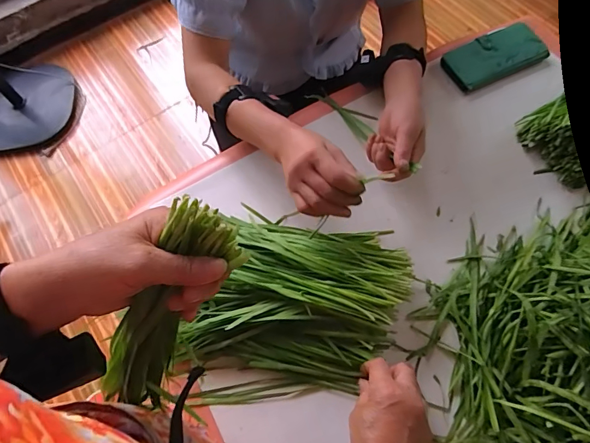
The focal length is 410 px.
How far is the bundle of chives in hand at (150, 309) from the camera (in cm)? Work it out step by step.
Edge pixels: (218, 210), (132, 404)
Real size ≈ 16.4 cm
Size in the image = √((218 − 132)² + (404 − 210)²) = 212 px
Distance from the camera = focal length × real size ÷ size in the image = 410 × 16.4 ÷ 212 = 31.7 cm
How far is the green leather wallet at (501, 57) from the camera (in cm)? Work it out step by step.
Edge pixels: (448, 76), (538, 36)
Real size ≈ 16.3 cm
Size in the image = √((538 − 448)² + (76 − 36)²) = 98 px
Distance from the camera = focal length × real size ÷ size in the image = 410 × 16.3 ÷ 98 = 68.2 cm
